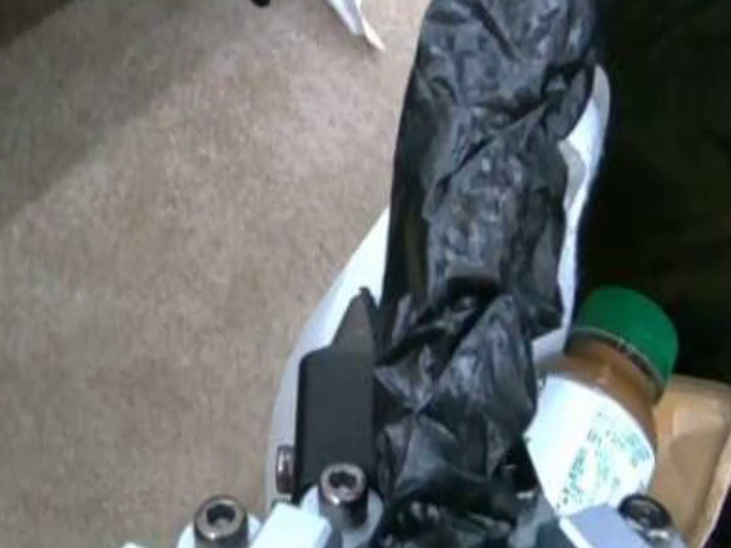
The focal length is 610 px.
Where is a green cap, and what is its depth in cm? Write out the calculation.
Pixel: (621, 317)
Edges: (621, 349), (650, 299)
Size in pixels = √((650 - 621)² + (349 - 299)²) = 58 px
Real size ≈ 2.3 cm
Depth = focal length · real size / size in pixels = 610 · 2.3 / 58 = 24.2 cm
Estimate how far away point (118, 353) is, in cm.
48.9
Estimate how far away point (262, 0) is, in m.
0.712
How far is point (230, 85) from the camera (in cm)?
64.6
